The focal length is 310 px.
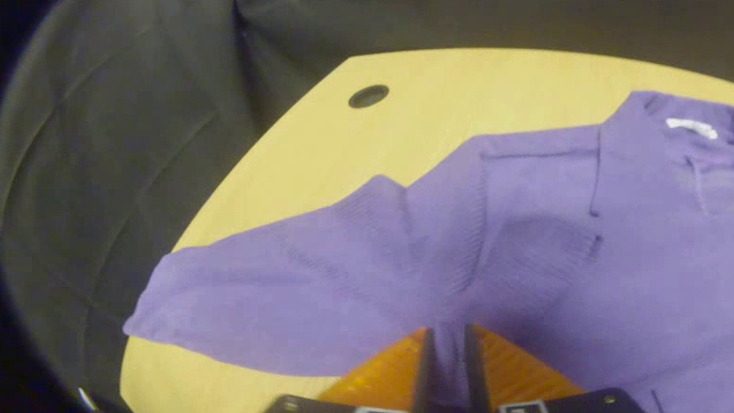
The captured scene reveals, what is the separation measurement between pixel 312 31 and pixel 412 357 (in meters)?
0.620

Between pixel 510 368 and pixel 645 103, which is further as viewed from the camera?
pixel 645 103

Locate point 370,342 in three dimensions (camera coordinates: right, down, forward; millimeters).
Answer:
(-2, 88, 159)

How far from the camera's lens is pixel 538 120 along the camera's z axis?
0.747 feet

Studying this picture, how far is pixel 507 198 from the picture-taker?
0.597 ft

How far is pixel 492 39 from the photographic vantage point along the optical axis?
33.7 centimetres

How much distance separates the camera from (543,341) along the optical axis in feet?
0.396

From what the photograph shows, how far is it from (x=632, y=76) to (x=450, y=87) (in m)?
0.230

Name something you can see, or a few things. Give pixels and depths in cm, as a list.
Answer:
- purple long-sleeved garment [683,263]: 9.9 cm
- pale wooden table [401,123]: 29.5 cm

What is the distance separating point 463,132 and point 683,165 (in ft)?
0.639

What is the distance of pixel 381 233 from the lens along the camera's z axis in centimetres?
20.1

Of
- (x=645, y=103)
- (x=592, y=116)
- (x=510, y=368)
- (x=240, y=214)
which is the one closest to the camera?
(x=510, y=368)

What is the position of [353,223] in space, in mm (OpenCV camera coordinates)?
(-10, 13, 213)

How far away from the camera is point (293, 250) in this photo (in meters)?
0.210

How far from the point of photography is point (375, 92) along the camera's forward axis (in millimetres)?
364

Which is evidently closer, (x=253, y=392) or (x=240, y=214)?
(x=253, y=392)

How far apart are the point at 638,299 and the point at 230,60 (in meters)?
0.813

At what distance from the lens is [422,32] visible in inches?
15.40
